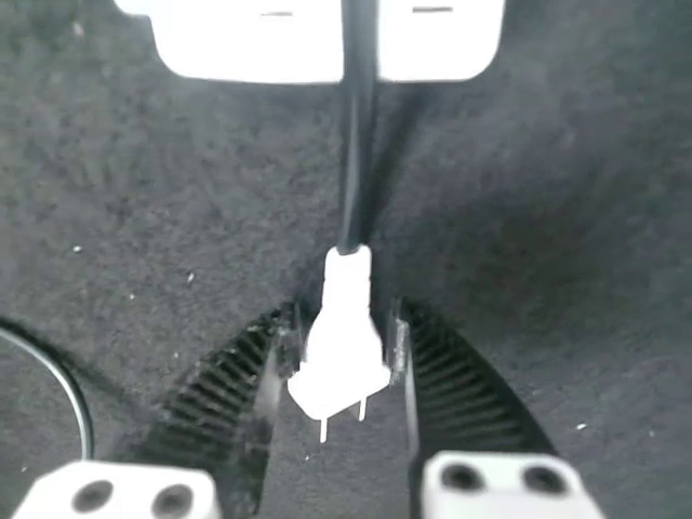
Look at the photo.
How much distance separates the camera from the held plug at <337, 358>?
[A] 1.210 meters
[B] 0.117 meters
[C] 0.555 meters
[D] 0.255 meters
B
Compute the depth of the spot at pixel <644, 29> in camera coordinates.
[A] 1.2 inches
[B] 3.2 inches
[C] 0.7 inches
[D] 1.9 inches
B
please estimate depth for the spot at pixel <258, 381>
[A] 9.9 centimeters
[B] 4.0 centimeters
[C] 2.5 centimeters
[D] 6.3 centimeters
A
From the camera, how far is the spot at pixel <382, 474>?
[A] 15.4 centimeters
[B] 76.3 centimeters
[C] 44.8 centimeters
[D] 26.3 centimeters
A
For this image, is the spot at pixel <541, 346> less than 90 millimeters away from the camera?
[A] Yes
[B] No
B
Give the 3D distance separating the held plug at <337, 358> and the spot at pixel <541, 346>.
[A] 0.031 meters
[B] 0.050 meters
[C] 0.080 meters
B
